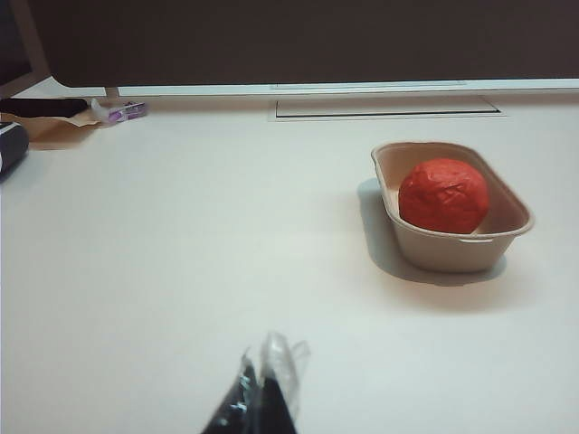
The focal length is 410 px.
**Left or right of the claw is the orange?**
Right

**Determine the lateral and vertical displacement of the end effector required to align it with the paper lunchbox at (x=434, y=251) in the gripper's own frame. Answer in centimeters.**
Right by 11.6 centimetres, then down by 10.1 centimetres

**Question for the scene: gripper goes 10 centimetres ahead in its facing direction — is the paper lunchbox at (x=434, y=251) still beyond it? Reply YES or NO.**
YES

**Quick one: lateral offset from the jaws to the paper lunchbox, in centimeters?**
Right by 11.6 centimetres

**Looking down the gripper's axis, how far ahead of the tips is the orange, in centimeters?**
24.0 centimetres

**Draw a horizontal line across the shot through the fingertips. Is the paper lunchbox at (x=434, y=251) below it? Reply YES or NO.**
NO

